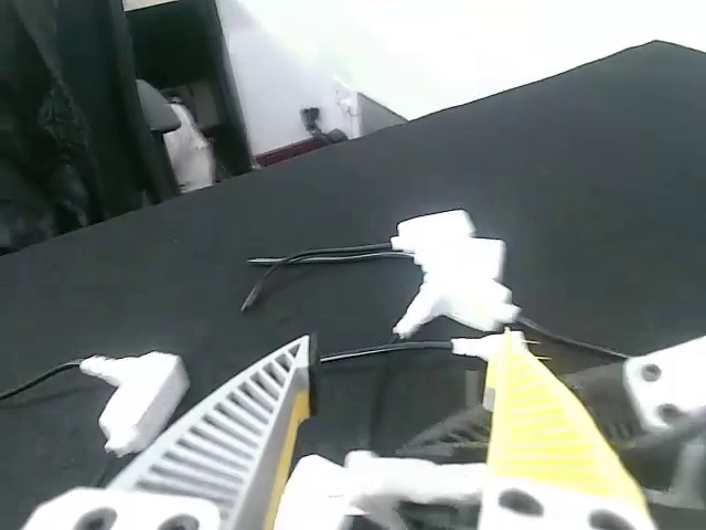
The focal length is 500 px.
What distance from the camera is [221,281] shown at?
38.7 cm

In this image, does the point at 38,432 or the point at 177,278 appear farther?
the point at 177,278

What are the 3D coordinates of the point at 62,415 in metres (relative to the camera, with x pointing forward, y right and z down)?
(0.308, -0.171, 0.096)

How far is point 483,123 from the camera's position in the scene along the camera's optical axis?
0.541 m

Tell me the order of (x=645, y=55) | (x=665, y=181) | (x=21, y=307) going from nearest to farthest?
(x=21, y=307) → (x=665, y=181) → (x=645, y=55)

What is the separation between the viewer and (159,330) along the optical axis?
0.354m

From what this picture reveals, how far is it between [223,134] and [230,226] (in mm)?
949

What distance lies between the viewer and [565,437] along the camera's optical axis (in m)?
0.087

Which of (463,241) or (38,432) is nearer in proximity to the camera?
(38,432)

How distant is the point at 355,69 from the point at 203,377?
1106 mm

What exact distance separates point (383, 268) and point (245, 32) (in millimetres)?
1176

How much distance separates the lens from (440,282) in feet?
1.079

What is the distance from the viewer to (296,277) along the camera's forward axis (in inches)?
15.03

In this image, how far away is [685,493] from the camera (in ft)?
0.355

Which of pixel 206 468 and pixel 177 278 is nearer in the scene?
pixel 206 468

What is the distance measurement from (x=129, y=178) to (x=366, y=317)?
490mm

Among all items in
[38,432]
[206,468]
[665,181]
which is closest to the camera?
[206,468]

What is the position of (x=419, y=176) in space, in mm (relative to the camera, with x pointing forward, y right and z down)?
(473, 74, -78)

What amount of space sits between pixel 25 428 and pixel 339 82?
1.239 meters

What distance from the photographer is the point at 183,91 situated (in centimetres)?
133.3

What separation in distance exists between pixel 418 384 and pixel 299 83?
130.4cm

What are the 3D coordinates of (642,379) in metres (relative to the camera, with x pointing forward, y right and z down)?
(0.129, 0.077, 0.031)

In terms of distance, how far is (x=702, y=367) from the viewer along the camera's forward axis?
11.7cm
